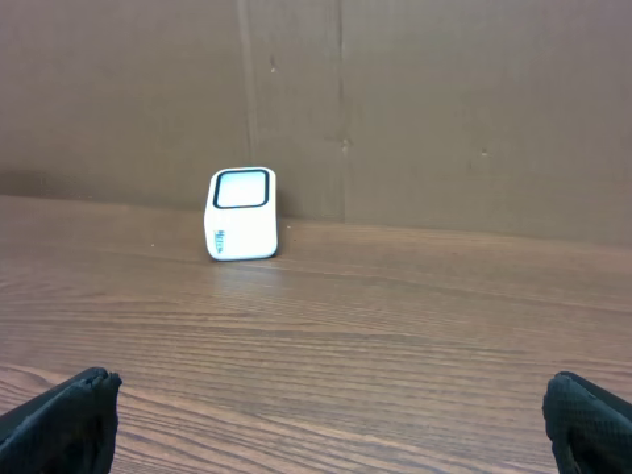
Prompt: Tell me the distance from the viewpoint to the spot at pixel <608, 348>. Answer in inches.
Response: roughly 14.6in

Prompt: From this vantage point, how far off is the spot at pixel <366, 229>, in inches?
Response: roughly 24.8in

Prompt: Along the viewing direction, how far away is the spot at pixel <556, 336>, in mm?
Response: roughly 389mm

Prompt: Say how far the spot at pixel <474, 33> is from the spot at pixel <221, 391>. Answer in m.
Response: roughly 0.481m

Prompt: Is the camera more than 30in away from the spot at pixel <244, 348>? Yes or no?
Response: no

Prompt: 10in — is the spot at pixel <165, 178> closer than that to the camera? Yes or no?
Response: no

